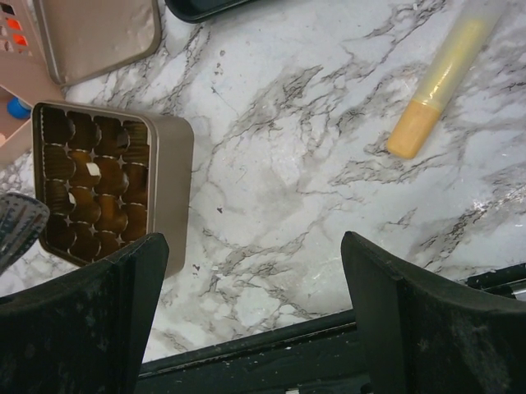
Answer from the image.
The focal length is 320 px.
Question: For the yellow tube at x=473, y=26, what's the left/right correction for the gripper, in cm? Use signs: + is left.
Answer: -14.7

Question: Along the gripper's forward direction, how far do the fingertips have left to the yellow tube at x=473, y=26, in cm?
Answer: 14.5

